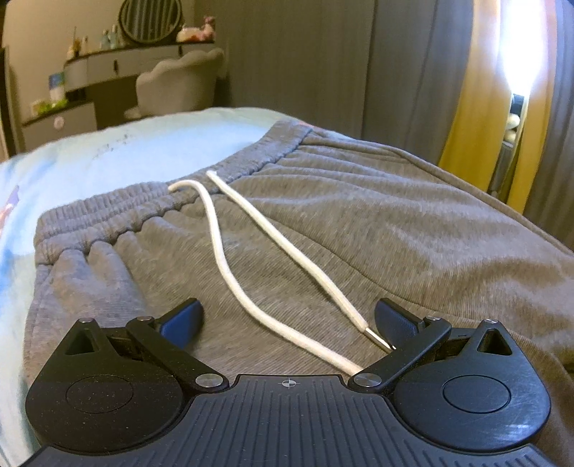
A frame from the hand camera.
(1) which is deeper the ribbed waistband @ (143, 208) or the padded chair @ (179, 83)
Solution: the padded chair
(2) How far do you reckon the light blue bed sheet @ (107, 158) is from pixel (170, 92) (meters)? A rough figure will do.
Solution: 1.13 m
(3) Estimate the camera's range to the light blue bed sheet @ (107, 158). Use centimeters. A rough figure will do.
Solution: 31 cm
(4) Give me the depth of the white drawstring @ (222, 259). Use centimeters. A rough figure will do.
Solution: 15 cm
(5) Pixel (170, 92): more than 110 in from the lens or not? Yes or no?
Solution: no
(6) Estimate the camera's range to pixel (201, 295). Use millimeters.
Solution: 138 mm
